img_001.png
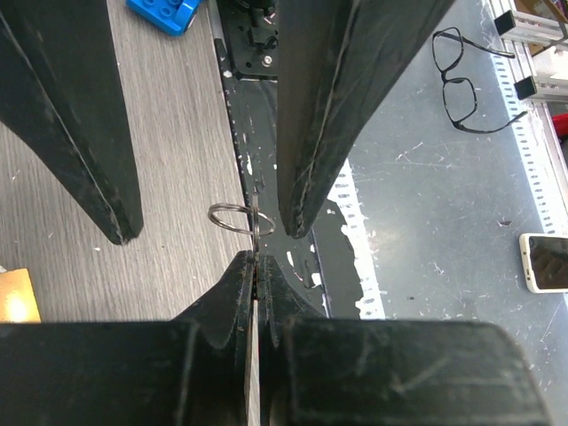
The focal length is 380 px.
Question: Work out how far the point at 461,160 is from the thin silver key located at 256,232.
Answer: 32.3 centimeters.

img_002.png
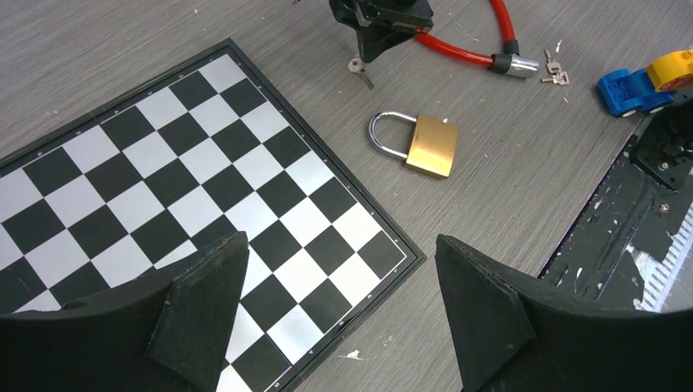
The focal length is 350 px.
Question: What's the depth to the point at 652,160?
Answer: 45.1 centimeters.

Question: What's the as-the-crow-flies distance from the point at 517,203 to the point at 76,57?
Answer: 50.8 centimeters.

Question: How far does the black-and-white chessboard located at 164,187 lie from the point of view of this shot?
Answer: 32.3 centimeters.

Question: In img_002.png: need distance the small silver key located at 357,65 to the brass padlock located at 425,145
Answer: 13.2 centimeters.

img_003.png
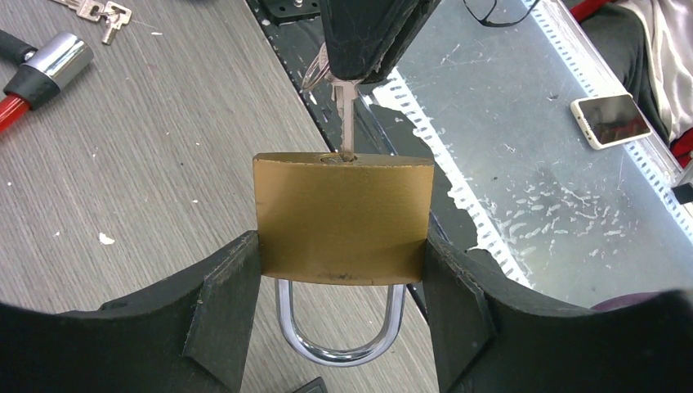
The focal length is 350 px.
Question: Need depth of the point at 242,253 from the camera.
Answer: 11.9 centimeters.

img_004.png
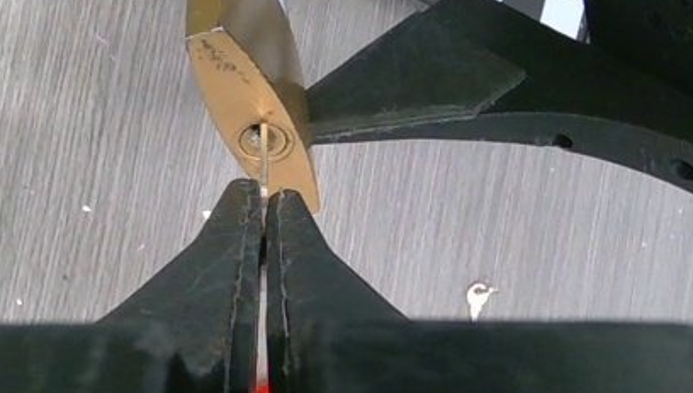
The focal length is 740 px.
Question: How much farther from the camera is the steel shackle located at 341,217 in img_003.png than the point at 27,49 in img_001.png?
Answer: 8.3 centimeters.

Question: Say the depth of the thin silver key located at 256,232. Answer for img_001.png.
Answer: 34.1 centimeters.

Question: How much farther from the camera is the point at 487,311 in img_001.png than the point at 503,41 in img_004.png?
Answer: 25.9 centimeters.

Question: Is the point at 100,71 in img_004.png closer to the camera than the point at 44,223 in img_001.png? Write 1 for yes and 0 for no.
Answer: 0

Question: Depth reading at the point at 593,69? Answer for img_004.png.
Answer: 20.2 centimeters.

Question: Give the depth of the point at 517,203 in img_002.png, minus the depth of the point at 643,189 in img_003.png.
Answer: -11.4 centimeters.

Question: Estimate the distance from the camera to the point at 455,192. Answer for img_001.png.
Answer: 49.6 centimeters.

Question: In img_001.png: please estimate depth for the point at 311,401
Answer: 3.1 centimeters.

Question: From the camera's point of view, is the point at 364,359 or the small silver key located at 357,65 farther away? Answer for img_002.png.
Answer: The small silver key located at 357,65.

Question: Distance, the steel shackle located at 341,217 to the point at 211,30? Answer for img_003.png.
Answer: 28.7 centimeters.

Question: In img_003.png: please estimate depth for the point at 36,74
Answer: 23.6 centimeters.

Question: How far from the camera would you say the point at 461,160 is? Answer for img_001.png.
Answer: 51.6 centimeters.

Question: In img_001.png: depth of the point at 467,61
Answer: 57.6 centimeters.

